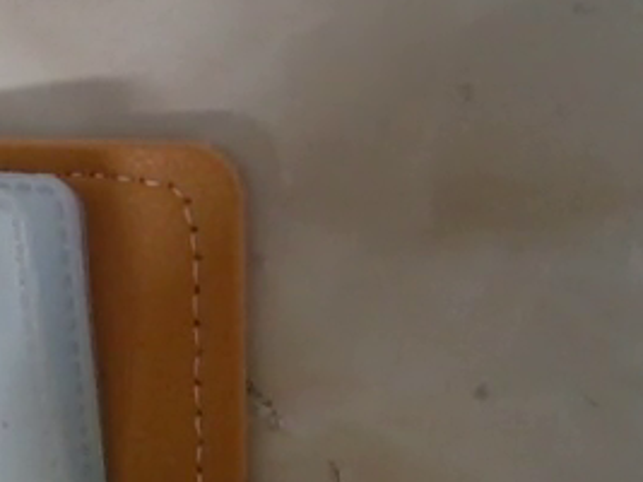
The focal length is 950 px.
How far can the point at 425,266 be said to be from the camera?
85mm

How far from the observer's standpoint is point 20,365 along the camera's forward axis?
0.084 meters

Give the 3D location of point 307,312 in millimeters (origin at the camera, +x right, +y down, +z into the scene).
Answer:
(-2, 6, 87)

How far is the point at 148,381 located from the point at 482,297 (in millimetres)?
30

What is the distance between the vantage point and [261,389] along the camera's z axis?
9.0cm

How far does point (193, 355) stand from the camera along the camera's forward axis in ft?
0.279

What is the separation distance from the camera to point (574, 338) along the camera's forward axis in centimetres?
8.5

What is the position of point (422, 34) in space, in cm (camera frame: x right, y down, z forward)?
(0.8, -1.7, 8.0)

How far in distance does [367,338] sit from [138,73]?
0.031 m

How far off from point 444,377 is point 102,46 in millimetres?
42

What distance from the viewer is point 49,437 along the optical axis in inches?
3.37

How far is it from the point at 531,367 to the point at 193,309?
0.030 m

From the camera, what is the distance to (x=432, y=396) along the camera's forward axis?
0.088 meters

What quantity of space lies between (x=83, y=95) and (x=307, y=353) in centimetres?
3.1

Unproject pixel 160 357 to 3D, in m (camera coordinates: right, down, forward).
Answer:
(-0.015, 0.011, 0.085)

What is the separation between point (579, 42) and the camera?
7.8 centimetres

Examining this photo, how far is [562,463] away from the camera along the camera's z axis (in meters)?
0.088
